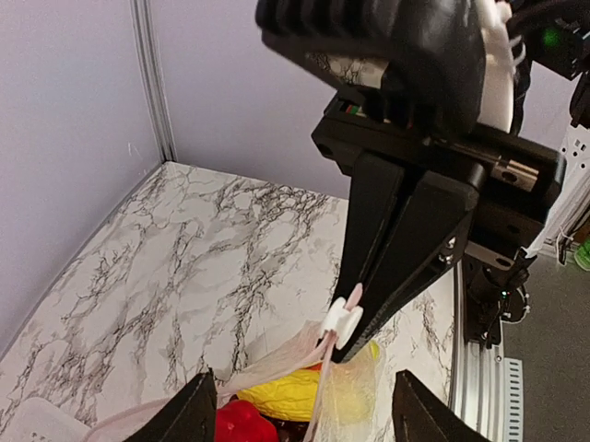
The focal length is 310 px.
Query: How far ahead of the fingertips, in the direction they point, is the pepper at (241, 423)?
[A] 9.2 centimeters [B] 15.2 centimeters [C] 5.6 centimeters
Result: C
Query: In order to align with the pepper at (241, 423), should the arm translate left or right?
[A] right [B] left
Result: B
